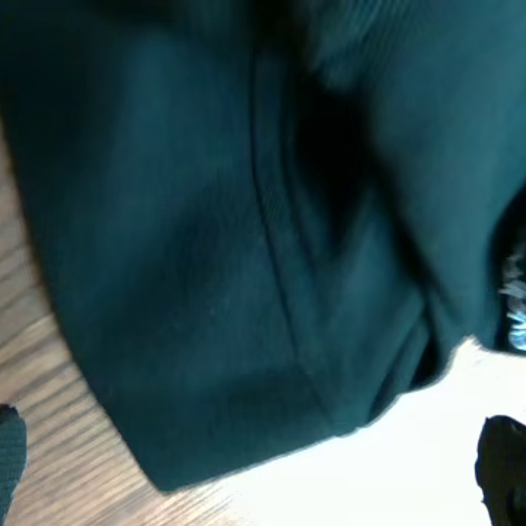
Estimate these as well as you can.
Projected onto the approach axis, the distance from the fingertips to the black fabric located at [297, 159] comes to 2.0 inches.
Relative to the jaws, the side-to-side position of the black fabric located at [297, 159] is 0.5 inches right.
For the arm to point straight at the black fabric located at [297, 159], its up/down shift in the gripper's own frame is 1.7 inches up.
